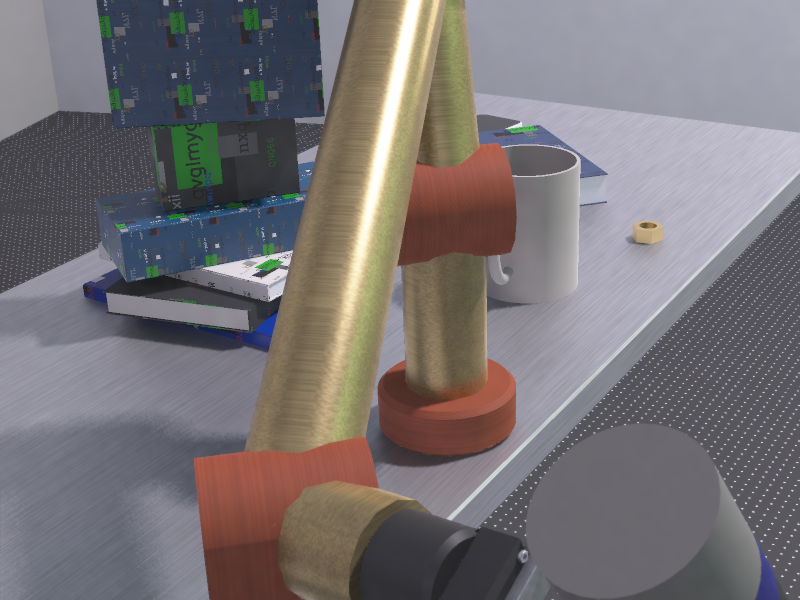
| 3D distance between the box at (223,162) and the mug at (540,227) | 273 millimeters. |
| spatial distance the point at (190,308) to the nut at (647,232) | 444 millimeters. |
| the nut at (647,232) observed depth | 1203 millimeters. |
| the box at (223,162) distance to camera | 1067 millimeters. |
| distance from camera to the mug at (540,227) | 1065 millimeters. |
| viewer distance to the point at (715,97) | 4124 millimeters. |
